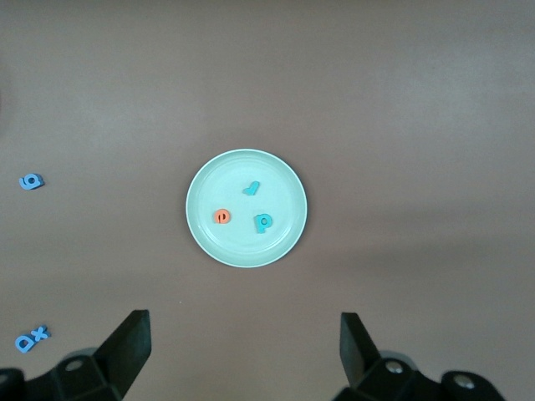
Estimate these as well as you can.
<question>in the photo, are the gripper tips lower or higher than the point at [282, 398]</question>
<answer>Higher.</answer>
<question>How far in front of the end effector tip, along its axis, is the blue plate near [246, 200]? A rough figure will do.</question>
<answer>0.39 meters.</answer>
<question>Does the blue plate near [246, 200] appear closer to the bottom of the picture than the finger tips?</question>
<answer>No.</answer>
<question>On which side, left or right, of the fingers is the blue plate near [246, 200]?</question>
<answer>Left.</answer>
